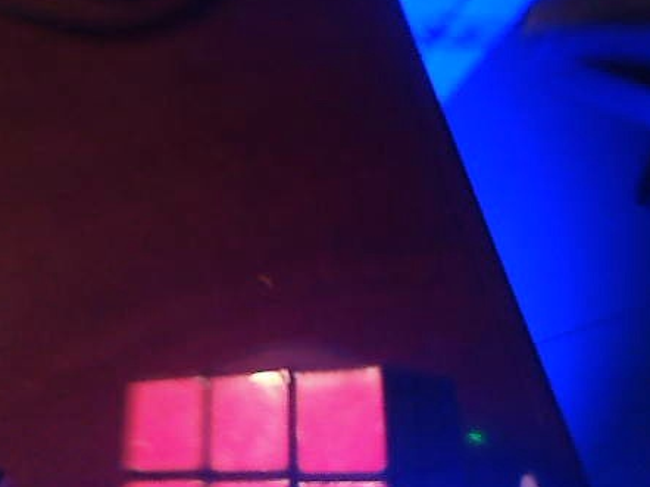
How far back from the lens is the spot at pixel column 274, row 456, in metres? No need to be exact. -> 0.13 metres
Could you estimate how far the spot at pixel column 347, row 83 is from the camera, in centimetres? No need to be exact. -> 30 centimetres
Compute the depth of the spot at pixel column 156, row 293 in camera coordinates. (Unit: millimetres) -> 257 millimetres
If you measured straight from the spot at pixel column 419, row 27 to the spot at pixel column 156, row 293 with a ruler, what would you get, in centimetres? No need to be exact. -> 34 centimetres
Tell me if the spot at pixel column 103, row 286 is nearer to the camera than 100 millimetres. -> No
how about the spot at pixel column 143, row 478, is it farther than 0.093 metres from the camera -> Yes
